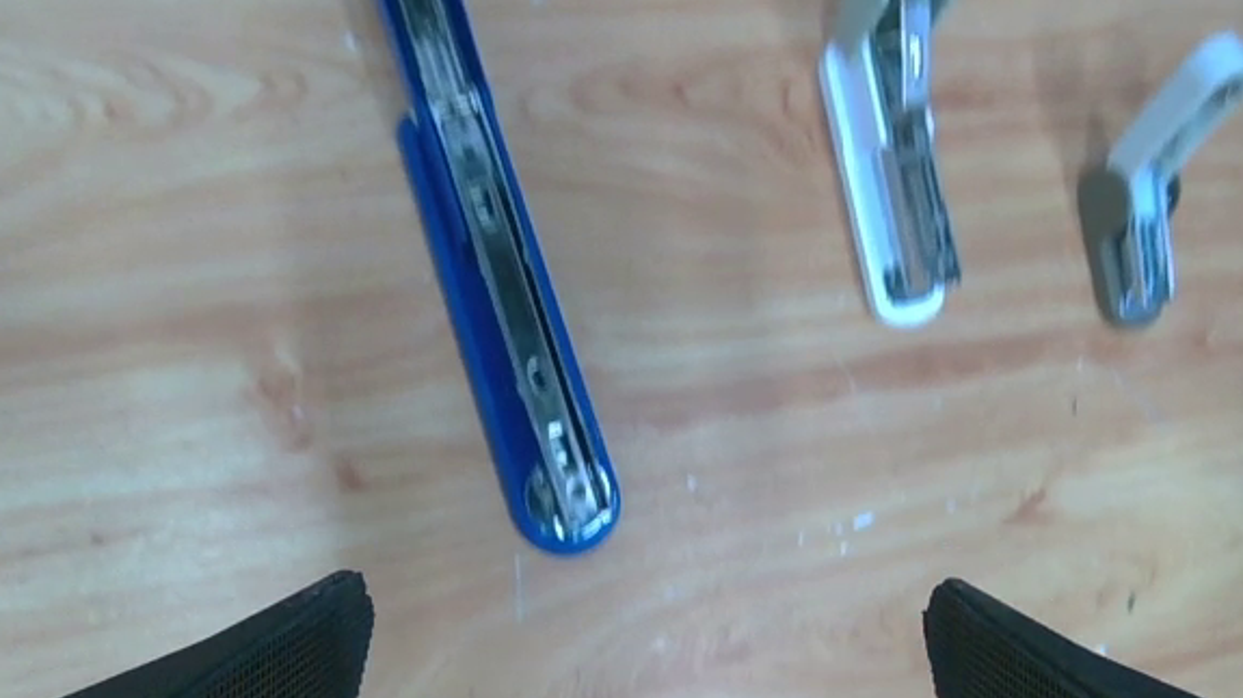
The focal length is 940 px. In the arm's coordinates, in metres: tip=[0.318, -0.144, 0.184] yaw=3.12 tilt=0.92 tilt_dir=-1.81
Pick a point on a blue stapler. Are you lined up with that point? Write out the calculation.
Blue stapler: pixel (554, 467)
Spot straight below the gripper: (507, 529)
Offset right in the image ≈ 0.012 m
Offset up in the image ≈ 0.021 m
Image right, in the arm's axes = (cos(yaw), sin(yaw)) = (cos(3.12), sin(3.12)) = (-1.000, 0.022)
Image up, in the arm's axes = (-sin(yaw), cos(yaw)) = (-0.022, -1.000)
Move = offset right × image right + offset up × image up = 0.012 × (-1.000, 0.022) + 0.021 × (-0.022, -1.000) = (-0.012, -0.021) m
New position = tip + move = (0.318, -0.144) + (-0.012, -0.021) = (0.306, -0.165) m
Length of the move = √((-0.012)² + (-0.021)²) = 0.024 m
Lined up (within 0.02 m)? 0.024 ≥ 0.02, so no
